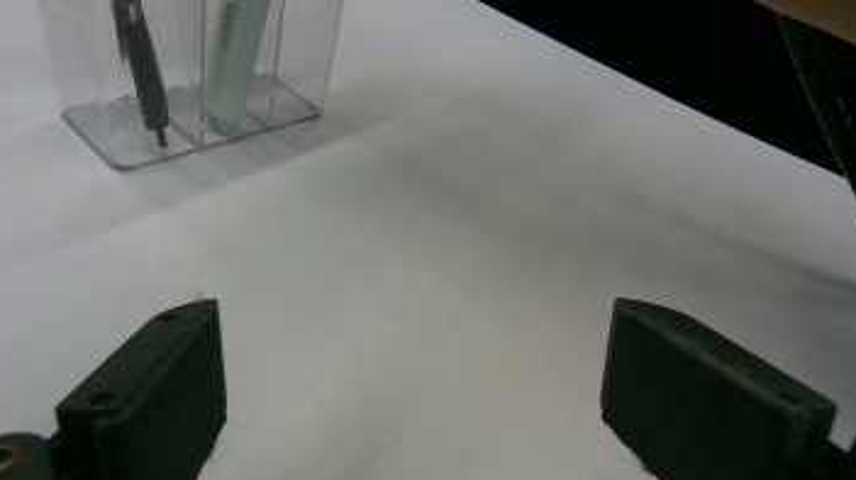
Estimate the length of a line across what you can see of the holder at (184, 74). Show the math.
True span ≈ 13.0 cm
Edge pixels: (54, 84), (325, 84)
Span in the image = 325 - 54 = 271 px
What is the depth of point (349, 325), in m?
0.204
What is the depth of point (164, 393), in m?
0.074
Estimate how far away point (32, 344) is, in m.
0.168
